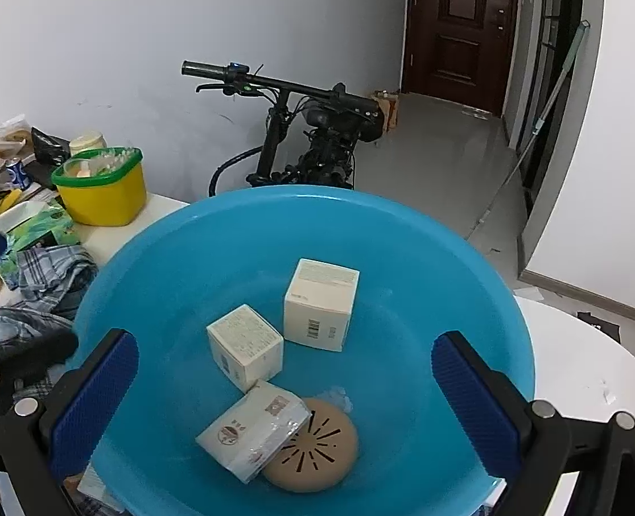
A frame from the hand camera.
[INFO] depth to the spot at pixel 316,308 (meters): 0.29
[INFO] the spot at pixel 571,116 depth (meters): 1.08
[INFO] distance camera to the spot at pixel 448,36 (meters): 3.00
[INFO] the spot at pixel 559,255 z distance from camera (meters): 1.30
